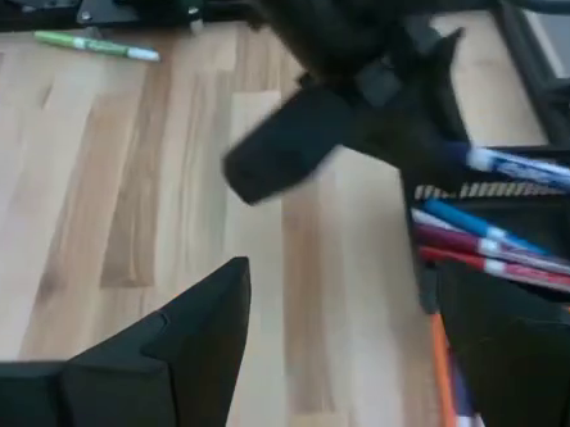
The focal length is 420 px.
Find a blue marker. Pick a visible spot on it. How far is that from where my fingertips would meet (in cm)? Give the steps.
Where the fingertips would meet: pixel (342, 269), depth ≈ 10.9 cm
Blue marker: pixel (457, 217), depth ≈ 30.0 cm
Ahead = object depth − fingertip depth = 30.0 − 10.9 = 19.1 cm
Right of the fingertips ≈ 10.1 cm
Down from the fingertips ≈ -0.5 cm
Straight-line distance = √(ahead² + right² + down²) = √(19.1² + 10.1² + (-0.5)²) = 21.6 cm
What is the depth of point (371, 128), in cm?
19.1
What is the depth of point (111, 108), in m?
0.379
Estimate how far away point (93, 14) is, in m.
0.409
